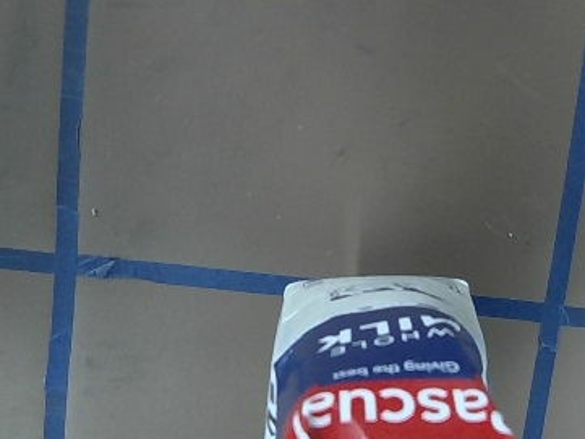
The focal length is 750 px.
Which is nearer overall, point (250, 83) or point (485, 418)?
point (485, 418)

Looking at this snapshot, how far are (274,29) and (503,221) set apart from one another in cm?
13.8

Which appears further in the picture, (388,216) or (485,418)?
(388,216)

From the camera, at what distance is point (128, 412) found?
0.367 m

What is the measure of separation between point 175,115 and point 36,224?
0.082 m

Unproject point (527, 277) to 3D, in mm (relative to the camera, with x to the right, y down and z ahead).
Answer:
(114, 28, 358)

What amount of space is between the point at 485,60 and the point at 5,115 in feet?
0.718

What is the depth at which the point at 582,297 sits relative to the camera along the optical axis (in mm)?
359

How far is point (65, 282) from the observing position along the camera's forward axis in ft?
1.186

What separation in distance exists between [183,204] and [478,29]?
0.517ft

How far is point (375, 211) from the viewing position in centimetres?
35.6

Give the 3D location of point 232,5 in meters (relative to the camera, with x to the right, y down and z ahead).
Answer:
(-0.026, -0.095, 0.349)

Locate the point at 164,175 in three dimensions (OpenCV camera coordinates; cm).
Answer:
(-5.9, -2.0, 35.6)

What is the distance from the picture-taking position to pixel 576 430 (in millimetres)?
365

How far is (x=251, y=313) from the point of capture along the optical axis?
0.362m

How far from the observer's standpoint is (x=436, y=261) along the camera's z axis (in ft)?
1.171

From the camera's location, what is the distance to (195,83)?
352 millimetres

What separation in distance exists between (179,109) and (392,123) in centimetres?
9.8

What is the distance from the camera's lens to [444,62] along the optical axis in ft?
1.146

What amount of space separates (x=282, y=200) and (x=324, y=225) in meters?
0.023

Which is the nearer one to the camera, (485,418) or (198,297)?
(485,418)
